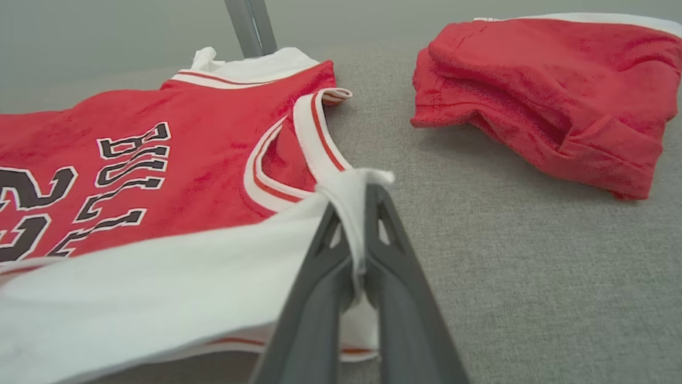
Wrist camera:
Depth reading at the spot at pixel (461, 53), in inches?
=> 8.8 inches
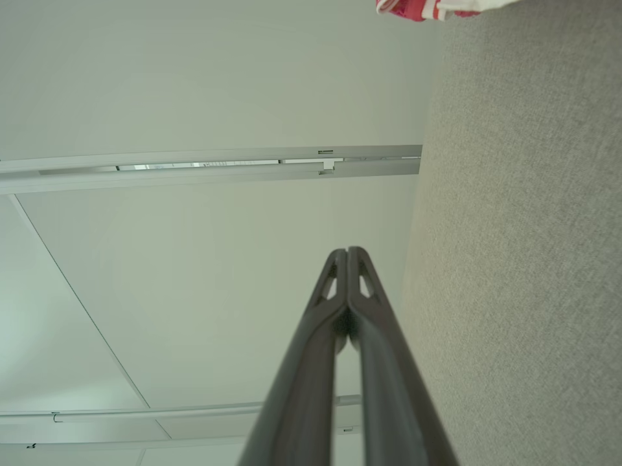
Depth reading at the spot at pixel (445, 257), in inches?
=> 12.6 inches
